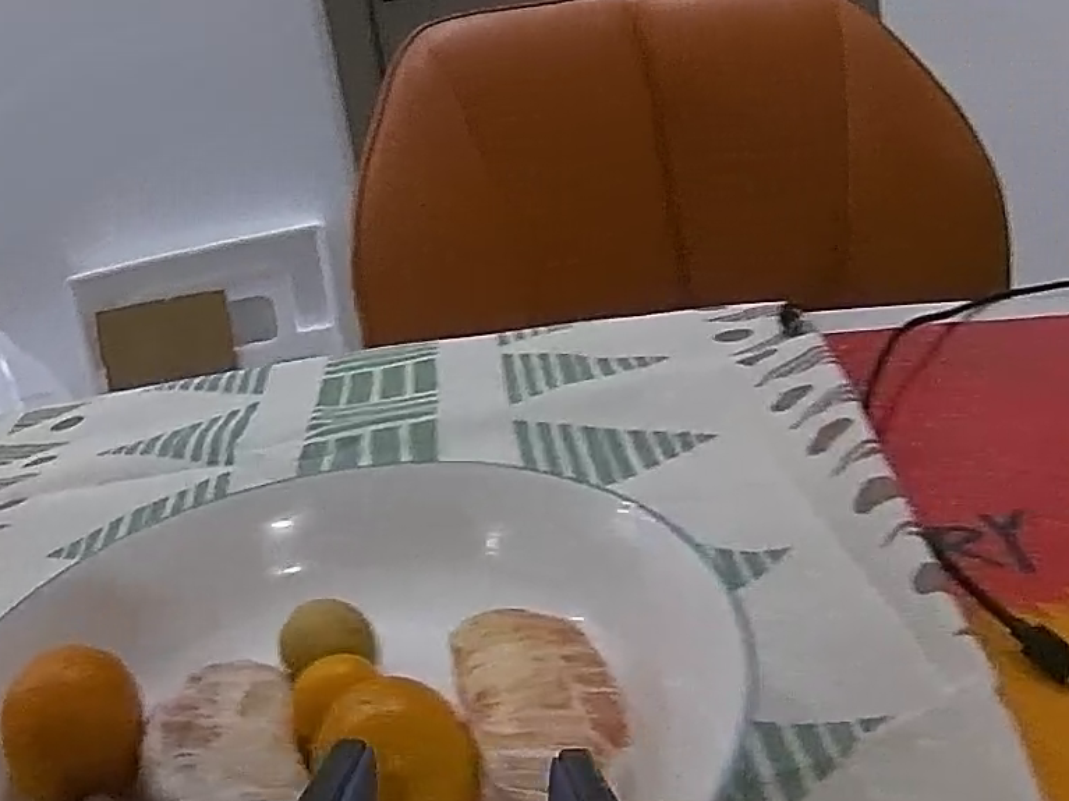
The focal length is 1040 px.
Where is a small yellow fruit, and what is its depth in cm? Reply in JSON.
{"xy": [324, 627], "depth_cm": 27.5}
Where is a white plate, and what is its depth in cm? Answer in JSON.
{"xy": [424, 545], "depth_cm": 30.3}
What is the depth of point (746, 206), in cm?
73.2
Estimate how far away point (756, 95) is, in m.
0.707
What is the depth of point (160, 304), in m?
1.701
